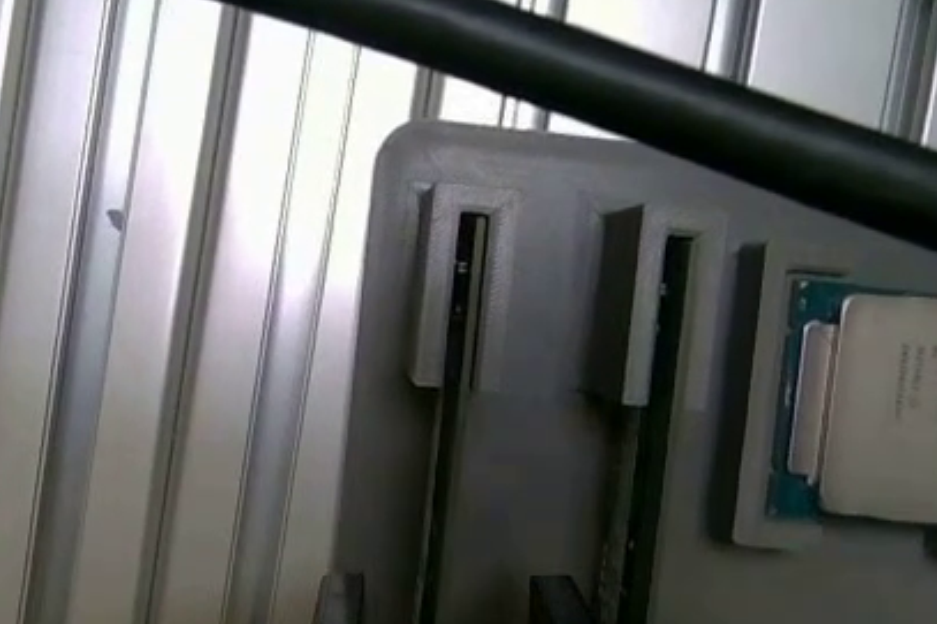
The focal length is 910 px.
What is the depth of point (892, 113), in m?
0.188
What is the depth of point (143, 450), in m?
0.182
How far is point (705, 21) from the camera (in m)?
0.185
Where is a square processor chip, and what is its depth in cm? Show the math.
Position in the image: (915, 392)
Endpoints: (901, 520), (921, 295)
Span in pixels = √((921 - 901)² + (520 - 295)²) = 226 px
True span ≈ 4.2 cm
Distance from the camera = focal length · true span / span in pixels = 910 · 4.2 / 226 = 16.9 cm
